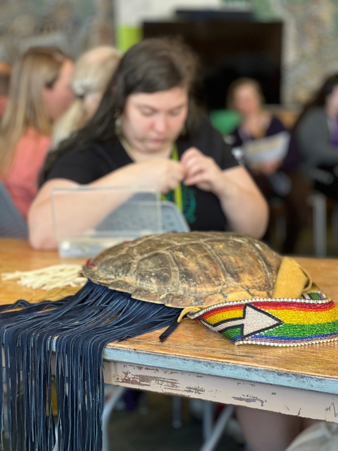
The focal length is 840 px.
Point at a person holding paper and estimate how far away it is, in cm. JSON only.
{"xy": [269, 156], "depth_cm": 370.0}
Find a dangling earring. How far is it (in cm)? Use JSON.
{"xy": [118, 123], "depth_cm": 197.6}
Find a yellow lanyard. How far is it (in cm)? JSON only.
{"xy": [178, 187], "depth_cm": 195.5}
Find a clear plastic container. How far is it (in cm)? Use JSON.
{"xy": [109, 216], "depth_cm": 178.7}
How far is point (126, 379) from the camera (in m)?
1.301
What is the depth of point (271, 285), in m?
1.412
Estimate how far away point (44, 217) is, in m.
1.831
